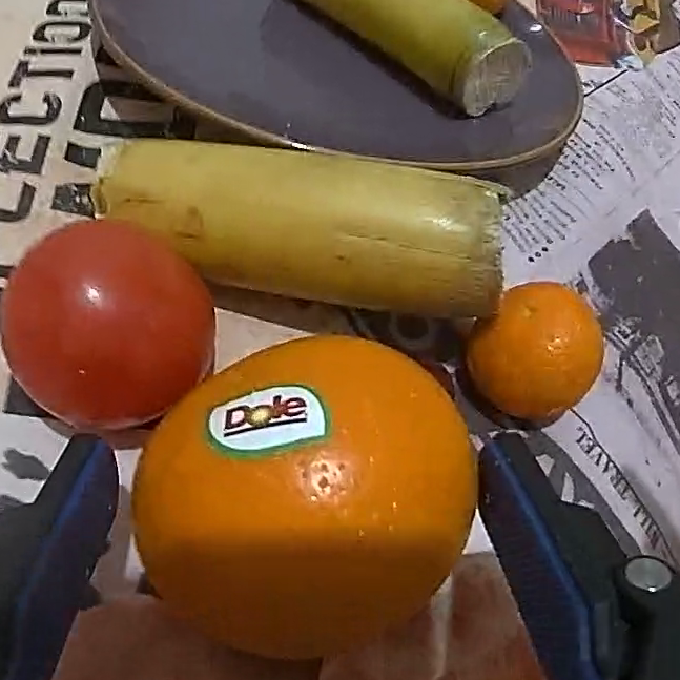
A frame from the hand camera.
1. From the camera's view, to catch the stickered orange at <301, 509> before it topples sideways into the small orange at <535, 356>, put the support on its left or right side? Return JSON.
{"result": "right"}
2. Suppose the stickered orange at <301, 509> gets carried past the small orange at <535, 356> to its far side. Would it go left or right across the image? Return JSON.
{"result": "right"}
3. A robot reported the small orange at <535, 356> as the less distant object compared with the stickered orange at <301, 509>. Was that report accurate? Return JSON.
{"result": "no"}
